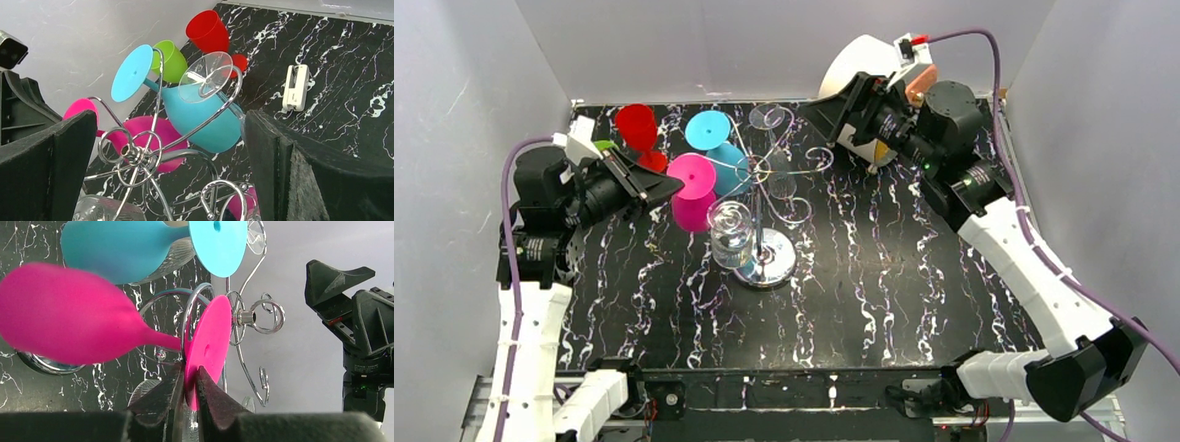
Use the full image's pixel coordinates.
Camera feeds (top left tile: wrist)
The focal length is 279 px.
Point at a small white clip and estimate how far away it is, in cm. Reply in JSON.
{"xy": [296, 87], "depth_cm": 55.7}
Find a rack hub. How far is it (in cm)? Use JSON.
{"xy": [132, 155], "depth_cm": 25.8}
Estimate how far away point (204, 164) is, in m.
0.607
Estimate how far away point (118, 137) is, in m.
0.300
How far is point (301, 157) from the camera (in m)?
0.083
